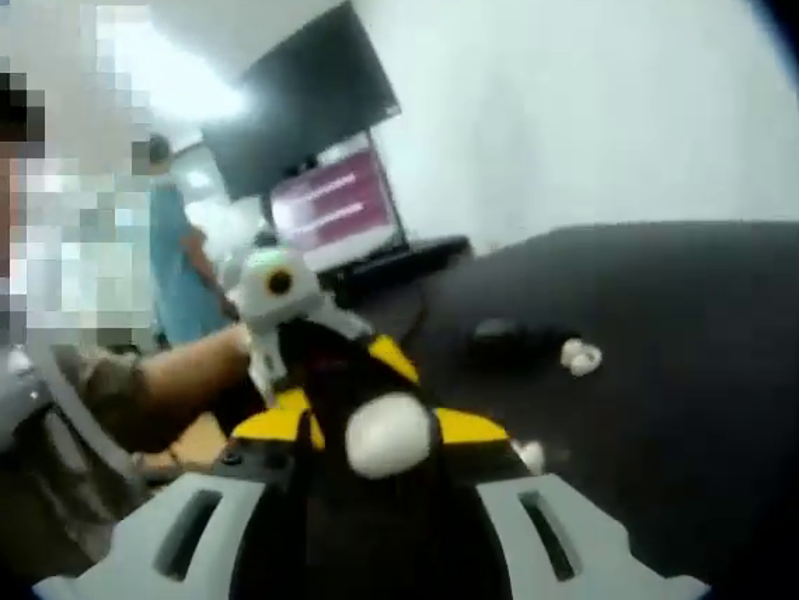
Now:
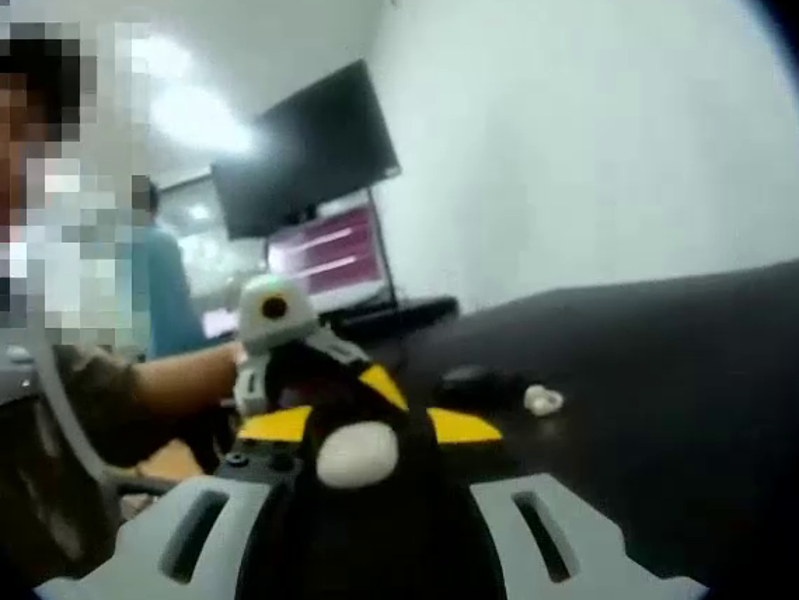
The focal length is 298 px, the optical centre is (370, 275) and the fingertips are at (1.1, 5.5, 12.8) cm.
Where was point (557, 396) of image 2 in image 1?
[595, 352]
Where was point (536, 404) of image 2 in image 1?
[574, 362]
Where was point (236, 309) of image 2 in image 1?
[239, 287]
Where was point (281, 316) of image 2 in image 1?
[284, 290]
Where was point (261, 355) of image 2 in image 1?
[268, 334]
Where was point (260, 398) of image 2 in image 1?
[276, 375]
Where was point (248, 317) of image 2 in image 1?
[252, 295]
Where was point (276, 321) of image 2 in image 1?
[280, 297]
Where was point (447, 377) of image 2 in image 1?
[475, 331]
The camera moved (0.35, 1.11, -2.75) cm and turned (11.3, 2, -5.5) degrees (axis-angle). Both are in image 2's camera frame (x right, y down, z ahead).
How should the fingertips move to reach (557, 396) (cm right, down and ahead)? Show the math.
In image 1: (595, 352)
Lens distortion: large, but it mostly cancels out here
Without the rotation = (595, 352) rotated by (-11.3, -2, 5.5) degrees = (585, 439)
Parallax in y = 439 - 396 = 43 px
Pixels from centre = 439 - 275 = 164 px
Depth = (focal length * move down - pixels from centre * move ahead) / parallax = (298 * 1.11 - 164 * (-2.75)) / 43 = (330.78 - (-451)) / 43 = 781.78 / 43 = 18.2 cm
Right of the camera: about 14.4 cm
Down from the camera: about 9.4 cm
From the fingertips = (right, down, depth) - fingertips = (14.4, 9.4, 18.2) - (1.1, 5.5, 12.8) = (13.3, 3.9, 5.4) cm
Between the fingers? no
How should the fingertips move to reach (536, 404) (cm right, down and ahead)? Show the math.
In image 1: (574, 362)
Lens distortion: large, but it mostly cancels out here
Without the rotation = (574, 362) rotated by (-11.3, -2, 5.5) degrees = (564, 448)
Parallax in y = 448 - 404 = 44 px
Pixels from centre = 448 - 275 = 173 px
Depth = (focal length * move down - pixels from centre * move ahead) / parallax = (298 * 1.11 - 173 * (-2.75)) / 44 = (330.78 - (-475.75)) / 44 = 806.53 / 44 = 18.3 cm
Right of the camera: about 12.4 cm
Down from the camera: about 9.7 cm
From the fingertips = (right, down, depth) - fingertips = (12.4, 9.7, 18.3) - (1.1, 5.5, 12.8) = (11.3, 4.2, 5.5) cm
Between the fingers? no
